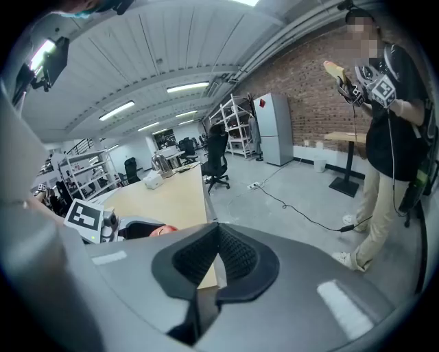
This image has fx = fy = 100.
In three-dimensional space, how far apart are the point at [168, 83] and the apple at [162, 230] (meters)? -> about 3.68 metres
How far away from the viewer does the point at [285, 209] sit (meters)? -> about 1.09 metres
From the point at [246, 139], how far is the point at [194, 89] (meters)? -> about 2.73 metres
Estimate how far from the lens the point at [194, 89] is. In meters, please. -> about 3.20 metres
